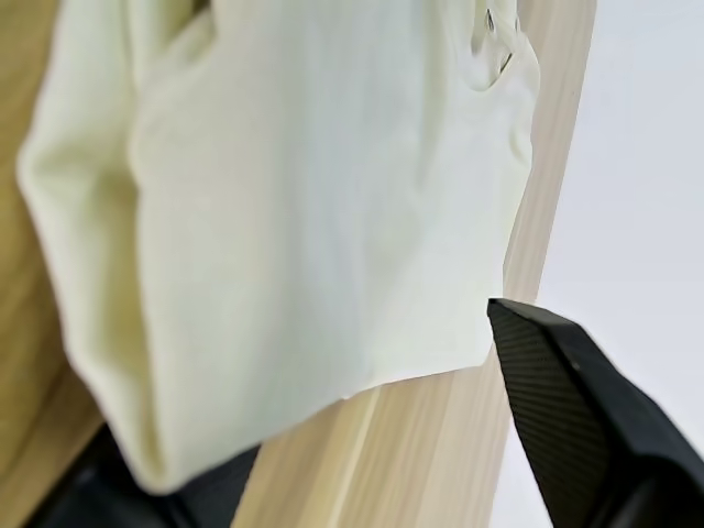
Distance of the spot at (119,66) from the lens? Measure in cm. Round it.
10
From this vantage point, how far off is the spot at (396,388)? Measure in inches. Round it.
9
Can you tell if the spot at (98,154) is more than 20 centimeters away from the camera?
Nope.
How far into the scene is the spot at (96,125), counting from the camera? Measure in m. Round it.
0.09
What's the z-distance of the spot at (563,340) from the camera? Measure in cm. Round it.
7
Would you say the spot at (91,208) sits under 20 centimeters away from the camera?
Yep.
